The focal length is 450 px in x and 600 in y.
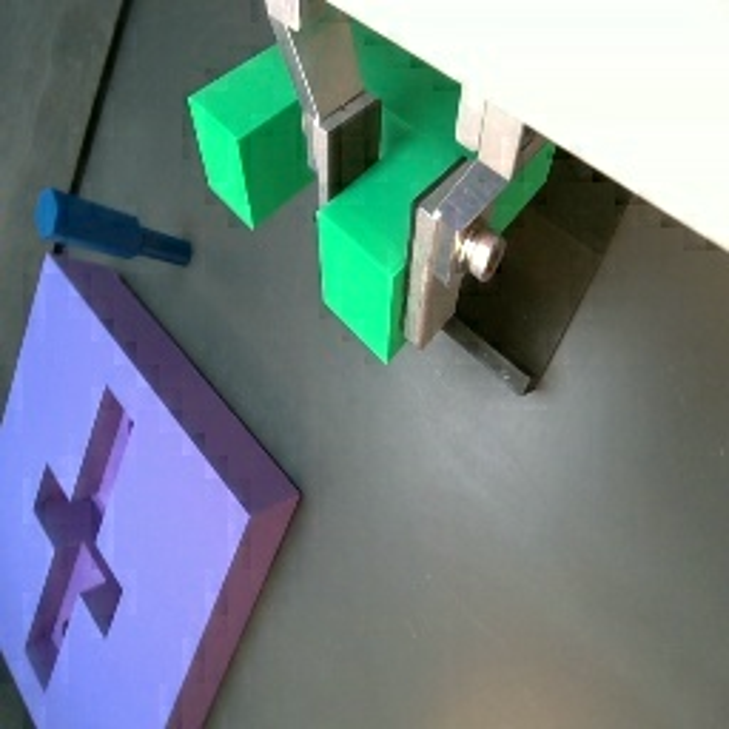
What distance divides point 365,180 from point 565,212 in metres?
0.112

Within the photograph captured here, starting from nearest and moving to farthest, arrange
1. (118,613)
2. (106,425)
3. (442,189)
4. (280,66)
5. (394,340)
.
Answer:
(442,189) → (394,340) → (280,66) → (118,613) → (106,425)

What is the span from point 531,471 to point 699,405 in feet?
0.247

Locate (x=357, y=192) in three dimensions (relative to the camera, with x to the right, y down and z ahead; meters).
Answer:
(0.000, -0.044, 0.148)

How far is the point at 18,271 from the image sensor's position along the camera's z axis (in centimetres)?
40.3

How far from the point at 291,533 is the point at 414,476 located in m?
0.091

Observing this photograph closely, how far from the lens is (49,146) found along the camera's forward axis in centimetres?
38.0

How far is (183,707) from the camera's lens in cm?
28.2

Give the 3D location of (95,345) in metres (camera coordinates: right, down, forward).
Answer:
(-0.177, -0.011, 0.302)

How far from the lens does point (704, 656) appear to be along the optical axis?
0.194 metres

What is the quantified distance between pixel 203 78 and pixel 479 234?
295mm

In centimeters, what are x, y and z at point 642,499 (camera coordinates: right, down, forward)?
(13.3, 4.6, 20.5)

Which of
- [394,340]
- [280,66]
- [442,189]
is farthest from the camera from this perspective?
[280,66]

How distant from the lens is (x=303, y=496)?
0.289 metres

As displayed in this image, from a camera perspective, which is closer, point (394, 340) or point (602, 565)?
point (394, 340)

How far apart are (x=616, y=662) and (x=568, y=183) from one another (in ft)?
0.558

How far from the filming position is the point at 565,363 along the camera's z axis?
221mm

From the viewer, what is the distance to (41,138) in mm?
376

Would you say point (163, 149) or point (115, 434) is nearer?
point (115, 434)

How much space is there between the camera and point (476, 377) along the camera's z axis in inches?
9.45

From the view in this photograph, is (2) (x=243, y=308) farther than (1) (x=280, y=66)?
Yes

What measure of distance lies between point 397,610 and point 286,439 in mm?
106

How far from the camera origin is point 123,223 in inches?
11.12
